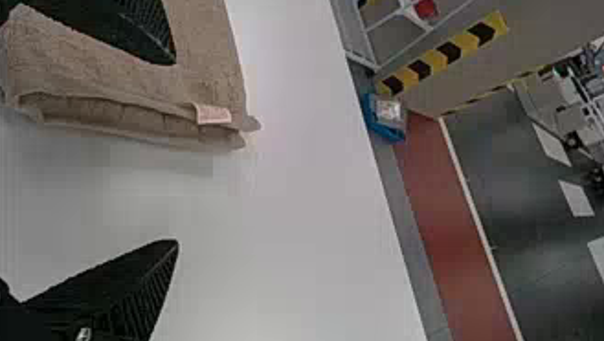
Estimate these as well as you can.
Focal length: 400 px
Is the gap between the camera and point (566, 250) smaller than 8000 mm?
Yes
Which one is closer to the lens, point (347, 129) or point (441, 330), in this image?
Point (347, 129)
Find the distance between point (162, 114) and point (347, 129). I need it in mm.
233 mm
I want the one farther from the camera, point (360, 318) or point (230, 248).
Point (360, 318)
